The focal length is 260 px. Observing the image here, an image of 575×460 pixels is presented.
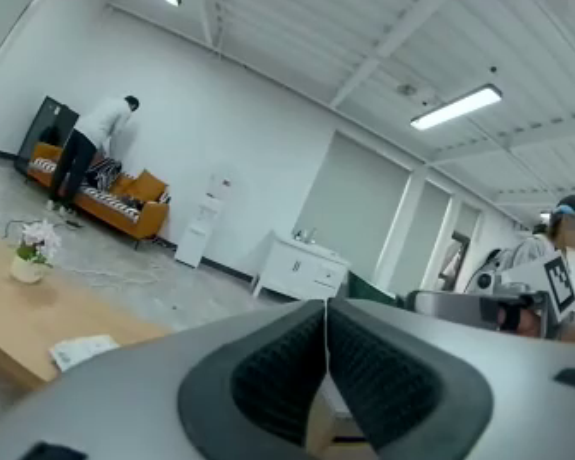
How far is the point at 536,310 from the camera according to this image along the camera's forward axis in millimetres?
163

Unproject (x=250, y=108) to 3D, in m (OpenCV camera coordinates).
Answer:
(-0.548, -1.665, 3.319)

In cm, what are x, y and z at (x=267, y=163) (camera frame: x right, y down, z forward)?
(-28.3, -90.8, 345.9)

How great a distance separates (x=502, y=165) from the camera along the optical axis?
296.1 centimetres

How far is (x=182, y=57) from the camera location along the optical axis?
3048 millimetres

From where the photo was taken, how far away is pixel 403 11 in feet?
4.717

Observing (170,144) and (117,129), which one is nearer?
(117,129)

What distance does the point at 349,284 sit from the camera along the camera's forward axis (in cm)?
353.9

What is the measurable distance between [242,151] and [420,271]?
353.6 cm

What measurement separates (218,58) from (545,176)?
5098mm

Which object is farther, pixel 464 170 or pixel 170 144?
pixel 464 170

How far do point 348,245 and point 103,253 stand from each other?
10.161 ft

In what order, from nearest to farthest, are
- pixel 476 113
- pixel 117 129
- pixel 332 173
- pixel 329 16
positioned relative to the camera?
pixel 329 16 < pixel 476 113 < pixel 117 129 < pixel 332 173

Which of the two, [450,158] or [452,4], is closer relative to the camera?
[452,4]

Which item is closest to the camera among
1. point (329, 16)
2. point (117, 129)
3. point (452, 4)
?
point (452, 4)

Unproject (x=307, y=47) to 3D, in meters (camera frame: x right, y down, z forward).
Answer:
(0.178, -2.076, 2.461)

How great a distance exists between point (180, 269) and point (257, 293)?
36.51 inches

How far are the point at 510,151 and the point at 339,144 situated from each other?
235.2cm

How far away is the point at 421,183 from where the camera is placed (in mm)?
3885

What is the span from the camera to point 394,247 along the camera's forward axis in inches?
155.38

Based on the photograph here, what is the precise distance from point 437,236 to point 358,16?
382.0 cm

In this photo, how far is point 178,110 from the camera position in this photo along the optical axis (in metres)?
3.164

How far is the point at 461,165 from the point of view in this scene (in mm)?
3601
